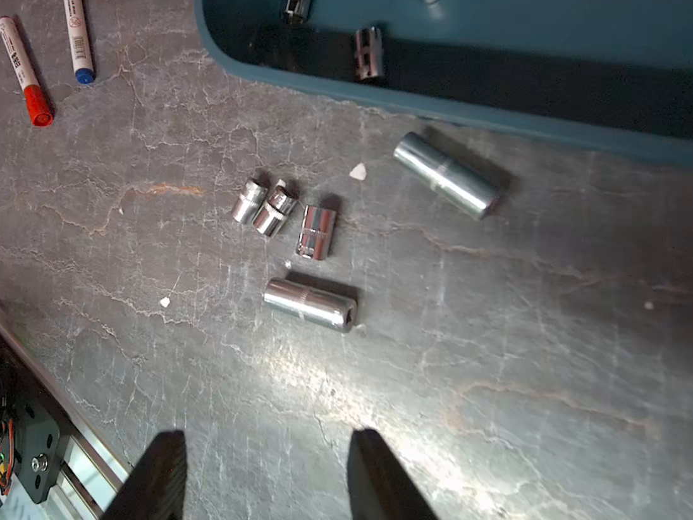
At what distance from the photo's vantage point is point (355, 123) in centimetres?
23.1

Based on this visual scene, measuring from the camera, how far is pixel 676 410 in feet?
0.61

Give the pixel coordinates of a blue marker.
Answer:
(73, 9)

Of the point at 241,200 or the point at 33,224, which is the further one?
the point at 33,224

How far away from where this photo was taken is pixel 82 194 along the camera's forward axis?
32.0cm

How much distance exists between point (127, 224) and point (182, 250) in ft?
0.20

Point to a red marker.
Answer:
(25, 68)

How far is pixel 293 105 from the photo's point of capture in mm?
245

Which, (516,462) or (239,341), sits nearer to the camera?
(516,462)

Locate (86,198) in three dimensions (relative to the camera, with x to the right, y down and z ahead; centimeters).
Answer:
(-21.7, -4.7, 31.8)

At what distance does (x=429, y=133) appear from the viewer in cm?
21.7

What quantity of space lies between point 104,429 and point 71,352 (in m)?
0.07

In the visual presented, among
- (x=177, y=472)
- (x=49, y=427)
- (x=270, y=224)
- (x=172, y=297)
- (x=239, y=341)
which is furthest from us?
(x=49, y=427)

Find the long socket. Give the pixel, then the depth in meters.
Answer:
(448,174), 0.198 meters

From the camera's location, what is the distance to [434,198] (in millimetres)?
217

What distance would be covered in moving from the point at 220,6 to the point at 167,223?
0.466 feet

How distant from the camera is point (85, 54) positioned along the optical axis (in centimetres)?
30.9

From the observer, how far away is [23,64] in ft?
1.12

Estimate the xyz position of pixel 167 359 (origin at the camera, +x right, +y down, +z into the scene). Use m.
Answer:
(-0.123, 0.064, 0.281)

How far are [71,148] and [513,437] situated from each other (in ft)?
1.20
